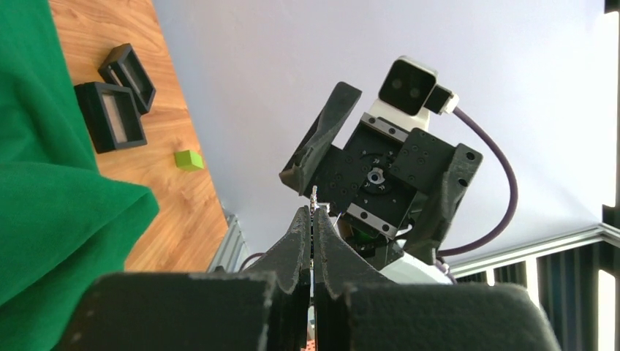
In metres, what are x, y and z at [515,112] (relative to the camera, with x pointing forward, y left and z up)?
(0.726, -0.461, 0.152)

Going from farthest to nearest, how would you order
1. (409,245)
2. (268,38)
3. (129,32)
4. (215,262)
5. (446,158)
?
(268,38) > (215,262) > (129,32) > (446,158) > (409,245)

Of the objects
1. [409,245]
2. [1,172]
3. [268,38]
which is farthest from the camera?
[268,38]

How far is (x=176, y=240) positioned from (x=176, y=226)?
2.2cm

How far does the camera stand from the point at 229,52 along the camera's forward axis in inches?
26.03

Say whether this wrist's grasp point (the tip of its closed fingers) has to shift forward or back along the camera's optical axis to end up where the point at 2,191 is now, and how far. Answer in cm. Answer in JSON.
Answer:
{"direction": "back", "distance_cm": 4.9}

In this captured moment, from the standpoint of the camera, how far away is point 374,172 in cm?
26.3

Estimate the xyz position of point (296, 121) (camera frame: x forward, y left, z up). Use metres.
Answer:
(0.710, 0.043, 0.127)

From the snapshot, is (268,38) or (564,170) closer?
(268,38)

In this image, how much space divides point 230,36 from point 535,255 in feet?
2.963

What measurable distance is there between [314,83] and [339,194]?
48.7 cm

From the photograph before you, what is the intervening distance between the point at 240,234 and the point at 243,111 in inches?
11.54

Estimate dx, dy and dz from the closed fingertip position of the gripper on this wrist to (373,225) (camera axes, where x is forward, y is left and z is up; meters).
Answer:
(0.098, -0.046, -0.019)

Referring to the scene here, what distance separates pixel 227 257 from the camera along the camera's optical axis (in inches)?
24.69

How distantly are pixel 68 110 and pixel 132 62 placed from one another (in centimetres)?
15.6

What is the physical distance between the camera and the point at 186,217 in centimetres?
48.8

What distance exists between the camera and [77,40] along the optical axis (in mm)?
331

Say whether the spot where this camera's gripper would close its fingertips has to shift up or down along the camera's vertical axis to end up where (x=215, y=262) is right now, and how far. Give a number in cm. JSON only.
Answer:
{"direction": "down", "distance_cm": 13.1}

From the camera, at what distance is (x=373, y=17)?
0.659 meters

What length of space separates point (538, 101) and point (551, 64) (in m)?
0.081

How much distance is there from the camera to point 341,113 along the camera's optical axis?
24.1 centimetres

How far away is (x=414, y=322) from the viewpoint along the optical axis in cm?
3.2

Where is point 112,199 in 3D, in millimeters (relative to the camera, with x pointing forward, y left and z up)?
(129, 83, -9)

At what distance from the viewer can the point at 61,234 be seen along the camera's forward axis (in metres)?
0.115

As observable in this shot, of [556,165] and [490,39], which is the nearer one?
[490,39]

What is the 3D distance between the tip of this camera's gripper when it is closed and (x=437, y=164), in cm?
15.2

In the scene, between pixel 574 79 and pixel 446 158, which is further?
pixel 574 79
